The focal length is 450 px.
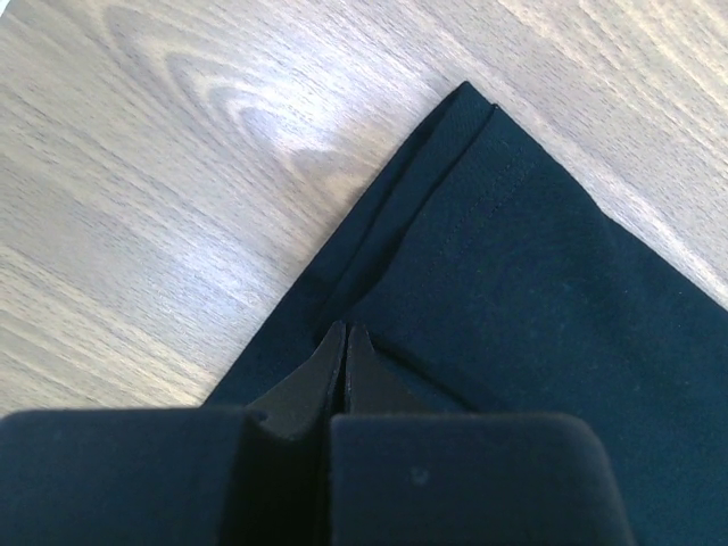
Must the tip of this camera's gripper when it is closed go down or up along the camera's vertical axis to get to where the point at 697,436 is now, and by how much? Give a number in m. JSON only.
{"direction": "down", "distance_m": 0.052}

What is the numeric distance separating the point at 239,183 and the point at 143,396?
92 mm

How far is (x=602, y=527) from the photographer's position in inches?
1.13

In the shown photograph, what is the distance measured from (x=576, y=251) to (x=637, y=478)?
0.111 m

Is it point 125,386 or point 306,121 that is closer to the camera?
point 306,121

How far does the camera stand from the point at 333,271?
16.4cm

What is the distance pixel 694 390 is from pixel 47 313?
0.260 m

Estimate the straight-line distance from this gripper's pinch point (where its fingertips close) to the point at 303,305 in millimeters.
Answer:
26

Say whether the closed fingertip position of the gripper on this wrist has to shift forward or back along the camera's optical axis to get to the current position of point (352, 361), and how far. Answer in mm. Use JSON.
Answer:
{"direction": "back", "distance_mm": 42}

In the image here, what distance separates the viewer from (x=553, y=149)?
0.523ft

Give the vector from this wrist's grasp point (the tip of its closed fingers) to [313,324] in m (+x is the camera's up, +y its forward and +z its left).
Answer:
(-0.001, 0.019, 0.015)

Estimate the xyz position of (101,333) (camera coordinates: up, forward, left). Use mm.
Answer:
(-21, 167, 100)

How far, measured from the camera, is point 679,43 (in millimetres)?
153

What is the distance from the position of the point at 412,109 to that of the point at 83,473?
0.146m

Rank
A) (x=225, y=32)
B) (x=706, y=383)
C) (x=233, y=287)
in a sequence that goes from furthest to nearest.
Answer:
1. (x=706, y=383)
2. (x=233, y=287)
3. (x=225, y=32)

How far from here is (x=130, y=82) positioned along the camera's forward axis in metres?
0.145

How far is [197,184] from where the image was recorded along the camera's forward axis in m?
0.155

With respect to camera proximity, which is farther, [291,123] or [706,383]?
[706,383]

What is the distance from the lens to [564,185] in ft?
0.517

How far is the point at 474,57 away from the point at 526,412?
0.453 ft

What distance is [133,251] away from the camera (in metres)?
0.160

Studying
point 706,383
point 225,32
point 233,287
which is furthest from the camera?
point 706,383

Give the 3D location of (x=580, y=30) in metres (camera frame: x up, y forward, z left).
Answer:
(0.085, 0.150, -0.073)

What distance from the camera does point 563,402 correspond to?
18.3cm

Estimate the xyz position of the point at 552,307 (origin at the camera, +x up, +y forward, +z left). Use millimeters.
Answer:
(-11, 172, -72)

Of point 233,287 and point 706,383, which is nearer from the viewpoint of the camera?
point 233,287

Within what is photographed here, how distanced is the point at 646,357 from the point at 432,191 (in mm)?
113
